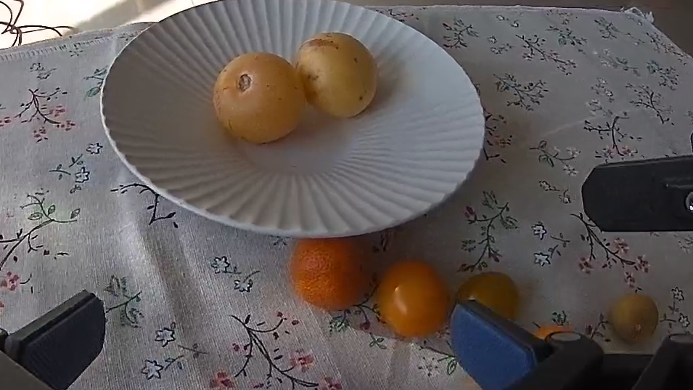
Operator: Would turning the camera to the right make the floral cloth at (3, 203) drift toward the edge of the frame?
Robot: yes
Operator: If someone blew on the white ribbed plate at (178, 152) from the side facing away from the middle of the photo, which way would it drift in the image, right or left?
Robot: right
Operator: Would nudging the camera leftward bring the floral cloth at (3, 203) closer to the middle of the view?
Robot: yes
